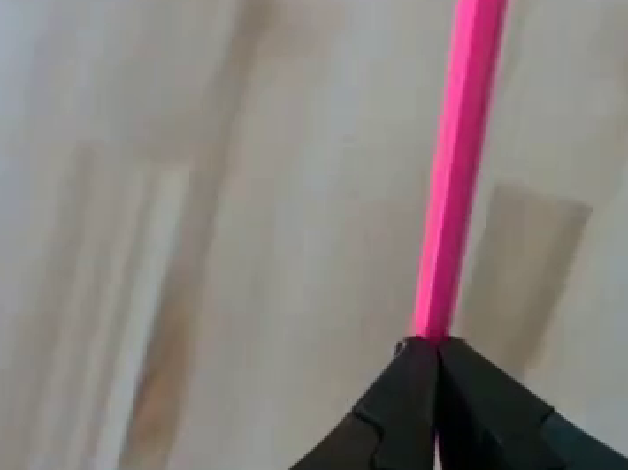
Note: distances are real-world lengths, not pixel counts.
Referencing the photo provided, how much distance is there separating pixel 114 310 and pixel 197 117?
0.217ft

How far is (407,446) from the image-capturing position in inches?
2.50

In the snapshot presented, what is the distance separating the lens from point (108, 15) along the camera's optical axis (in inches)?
7.74

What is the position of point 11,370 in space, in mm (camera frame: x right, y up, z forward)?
(-95, -43, 193)

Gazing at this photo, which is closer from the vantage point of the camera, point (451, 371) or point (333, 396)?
point (451, 371)

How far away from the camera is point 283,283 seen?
0.594 feet

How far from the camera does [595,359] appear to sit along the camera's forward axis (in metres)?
0.164

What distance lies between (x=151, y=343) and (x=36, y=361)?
0.038 m

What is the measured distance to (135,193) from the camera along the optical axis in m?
0.191

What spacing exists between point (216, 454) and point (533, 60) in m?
0.158

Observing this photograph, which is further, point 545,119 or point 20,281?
point 20,281

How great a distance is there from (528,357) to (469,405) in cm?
10.3

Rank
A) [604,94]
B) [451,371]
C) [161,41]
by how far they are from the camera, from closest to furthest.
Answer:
[451,371], [604,94], [161,41]

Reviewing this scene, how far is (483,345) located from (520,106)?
2.96 inches

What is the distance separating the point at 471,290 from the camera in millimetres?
172

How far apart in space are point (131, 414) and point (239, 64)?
0.115 meters

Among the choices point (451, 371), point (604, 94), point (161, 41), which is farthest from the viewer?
point (161, 41)

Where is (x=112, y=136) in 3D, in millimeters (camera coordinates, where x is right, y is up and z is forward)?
(-63, 31, 193)

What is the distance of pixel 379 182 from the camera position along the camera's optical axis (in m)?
0.179

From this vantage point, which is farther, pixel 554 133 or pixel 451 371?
pixel 554 133

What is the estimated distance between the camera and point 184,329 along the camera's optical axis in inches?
7.27

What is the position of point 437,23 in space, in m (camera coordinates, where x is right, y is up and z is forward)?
(0.039, 0.066, 0.180)

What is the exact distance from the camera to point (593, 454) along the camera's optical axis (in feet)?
0.193
